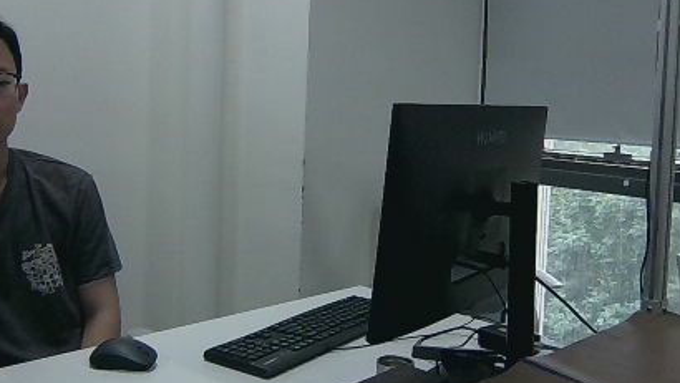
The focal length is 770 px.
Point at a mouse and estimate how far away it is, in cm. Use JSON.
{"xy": [130, 353], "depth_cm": 121.8}
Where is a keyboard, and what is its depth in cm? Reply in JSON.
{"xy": [281, 345], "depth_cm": 131.0}
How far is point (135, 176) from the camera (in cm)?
263.0
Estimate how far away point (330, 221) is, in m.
2.474
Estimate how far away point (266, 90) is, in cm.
244.8
